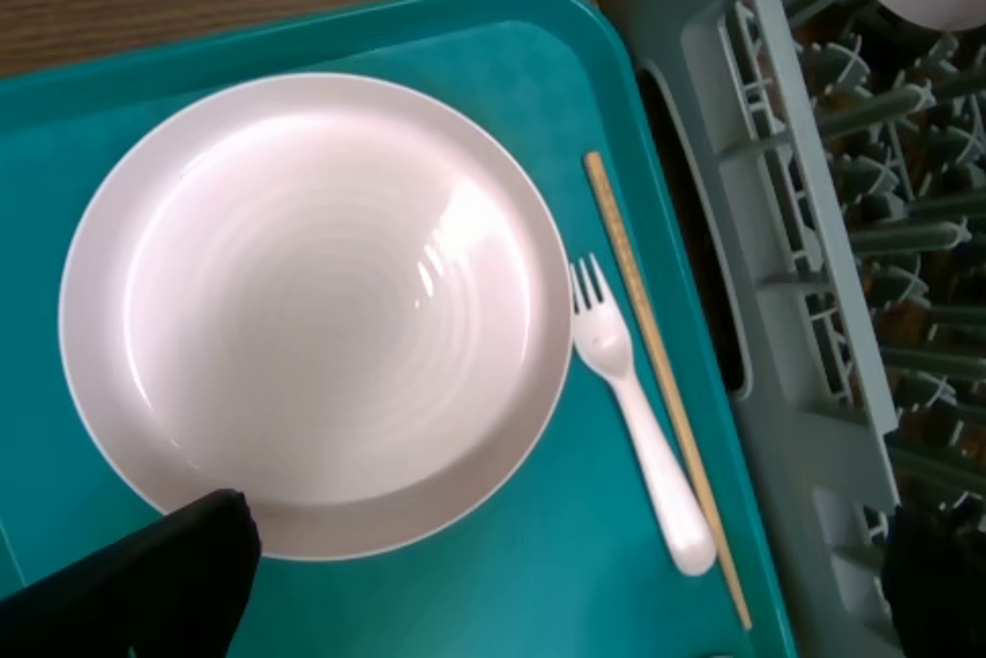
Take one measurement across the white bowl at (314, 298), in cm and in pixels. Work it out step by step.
Actual size ≈ 18.5 cm
Edges: (84, 216), (551, 410)
Size in pixels = √((551 − 84)² + (410 − 216)²) = 506 px
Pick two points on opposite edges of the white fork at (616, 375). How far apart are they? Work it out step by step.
Actual size ≈ 15.6 cm
Edges: (571, 265), (698, 575)
Size in pixels = √((698 − 571)² + (575 − 265)²) = 335 px
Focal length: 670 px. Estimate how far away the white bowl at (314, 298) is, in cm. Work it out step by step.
Depth = focal length × actual size ÷ size in pixels = 670 × 18.5 ÷ 506 = 24.5 cm
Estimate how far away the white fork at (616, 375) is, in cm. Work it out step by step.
Depth = focal length × actual size ÷ size in pixels = 670 × 15.6 ÷ 335 = 31.2 cm
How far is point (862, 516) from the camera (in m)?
0.254
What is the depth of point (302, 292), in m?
0.264
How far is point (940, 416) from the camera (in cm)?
33.3
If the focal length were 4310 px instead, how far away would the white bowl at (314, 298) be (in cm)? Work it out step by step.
Depth = focal length × actual size ÷ size in pixels = 4310 × 18.5 ÷ 506 = 157.6 cm
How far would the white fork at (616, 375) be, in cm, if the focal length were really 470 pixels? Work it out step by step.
Depth = focal length × actual size ÷ size in pixels = 470 × 15.6 ÷ 335 = 21.9 cm
